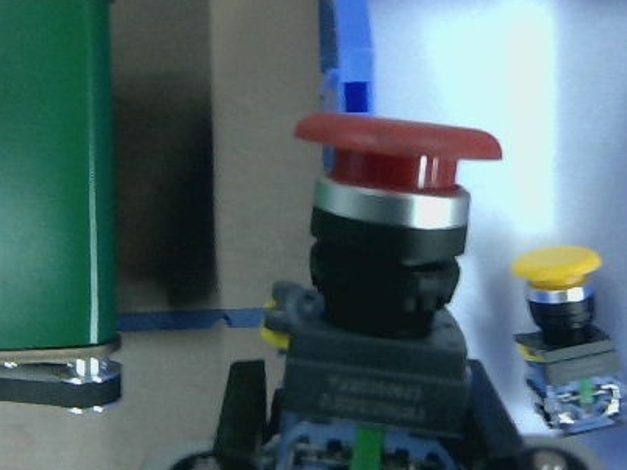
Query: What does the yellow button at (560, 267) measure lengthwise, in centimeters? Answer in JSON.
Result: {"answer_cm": 3.6}
